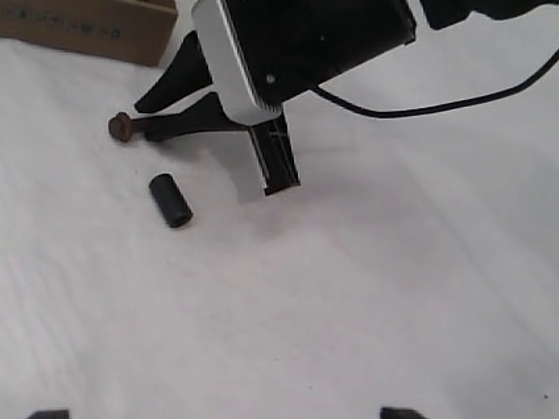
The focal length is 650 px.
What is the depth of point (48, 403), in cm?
35.5
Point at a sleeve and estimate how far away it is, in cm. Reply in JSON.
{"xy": [172, 200], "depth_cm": 43.4}
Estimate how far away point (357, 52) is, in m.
0.37
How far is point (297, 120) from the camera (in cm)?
54.4
